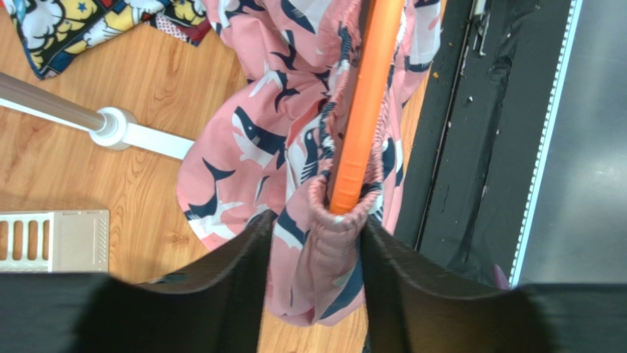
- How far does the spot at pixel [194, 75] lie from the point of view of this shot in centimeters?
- Around 46.0cm
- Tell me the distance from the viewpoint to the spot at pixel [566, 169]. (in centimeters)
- Around 40.1cm
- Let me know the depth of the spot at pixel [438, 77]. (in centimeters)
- Around 43.8cm
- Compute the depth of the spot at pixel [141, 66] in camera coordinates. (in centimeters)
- Around 46.8cm
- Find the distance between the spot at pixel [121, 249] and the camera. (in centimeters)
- Around 45.5cm
